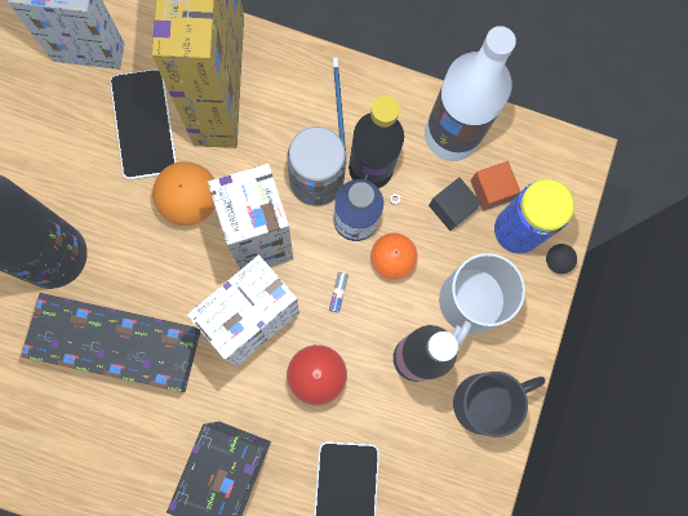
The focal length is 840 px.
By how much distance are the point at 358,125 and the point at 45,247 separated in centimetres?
37.4

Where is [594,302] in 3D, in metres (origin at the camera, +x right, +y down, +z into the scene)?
(0.478, 0.085, 1.590)

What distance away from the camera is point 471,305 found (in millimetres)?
1092

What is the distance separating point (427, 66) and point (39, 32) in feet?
3.451

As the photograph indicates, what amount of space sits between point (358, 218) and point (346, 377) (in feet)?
0.643

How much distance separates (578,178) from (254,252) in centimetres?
46.2

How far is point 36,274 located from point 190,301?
7.53 inches

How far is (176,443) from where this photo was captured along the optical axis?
105.3 cm

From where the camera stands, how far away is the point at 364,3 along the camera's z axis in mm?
1934

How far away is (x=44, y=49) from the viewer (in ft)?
3.584

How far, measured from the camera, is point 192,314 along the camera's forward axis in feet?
3.034

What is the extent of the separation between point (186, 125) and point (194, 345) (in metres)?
0.270

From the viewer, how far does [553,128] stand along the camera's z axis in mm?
1142

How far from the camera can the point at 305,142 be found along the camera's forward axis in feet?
3.261

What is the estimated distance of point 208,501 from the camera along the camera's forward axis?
88.8cm

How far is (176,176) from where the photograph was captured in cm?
103.6

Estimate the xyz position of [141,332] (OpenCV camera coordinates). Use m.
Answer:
(-0.247, 0.090, 1.037)

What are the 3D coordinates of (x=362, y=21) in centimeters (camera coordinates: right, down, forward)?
(4.2, -54.4, 192.6)

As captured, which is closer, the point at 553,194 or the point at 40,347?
the point at 553,194

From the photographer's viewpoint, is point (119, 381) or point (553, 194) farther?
point (119, 381)
